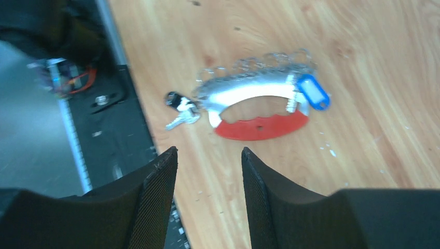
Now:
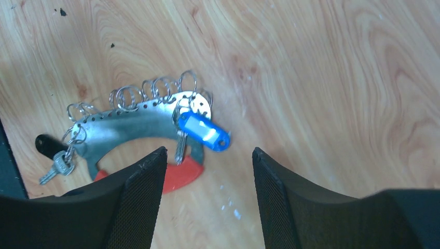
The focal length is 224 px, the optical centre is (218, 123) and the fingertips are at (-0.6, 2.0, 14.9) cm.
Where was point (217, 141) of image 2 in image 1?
[320, 101]
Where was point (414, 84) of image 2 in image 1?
out of view
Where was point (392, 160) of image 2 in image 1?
out of view
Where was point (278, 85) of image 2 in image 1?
[368, 62]
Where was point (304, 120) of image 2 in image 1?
[387, 87]
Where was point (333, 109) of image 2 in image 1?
[409, 79]
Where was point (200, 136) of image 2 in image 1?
[308, 96]
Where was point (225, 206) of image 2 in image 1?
[323, 147]
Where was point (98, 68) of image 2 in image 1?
[223, 44]
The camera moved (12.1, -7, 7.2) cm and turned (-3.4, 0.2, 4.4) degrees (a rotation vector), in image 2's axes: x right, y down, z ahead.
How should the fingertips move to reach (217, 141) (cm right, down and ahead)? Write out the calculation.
In image 1: (320, 101)
Lens distortion: small
With the camera's turn undone = (320, 101) rotated by (3.4, -0.2, -4.4) degrees = (317, 80)
Disparity in x = 317 − 217 = 100 px
Pixels from centre = 317 − 218 = 99 px
Depth = (focal length × move right − pixels from centre × move ahead) / disparity = (224 × 12.1 − 99 × 7.2) / 100 = (2710.4 − 712.8) / 100 = 1997.6 / 100 = 20.0 cm
Right of the camera = (x − centre x) × depth / focal length = (217 − 218) × 20.0 / 224 = -0.1 cm
Down from the camera = (y − centre y) × depth / focal length = (141 − 123) × 20.0 / 224 = 1.6 cm
Offset = (right, down, depth) − fingertips = (-0.1, 1.6, 20.0) − (-0.6, 2.0, 14.9) = (0.5, -0.4, 5.1) cm
Between the fingers? no
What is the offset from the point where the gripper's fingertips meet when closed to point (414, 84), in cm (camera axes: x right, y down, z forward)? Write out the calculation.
In image 1: out of view, so can't triangulate
Depth ≈ 16.4 cm
Right of the camera ≈ 14.6 cm
Down from the camera ≈ -2.8 cm
Offset = (right, down, depth) − fingertips = (14.6, -2.8, 16.4) − (-0.6, 2.0, 14.9) = (15.2, -4.8, 1.5) cm
Between the fingers? no
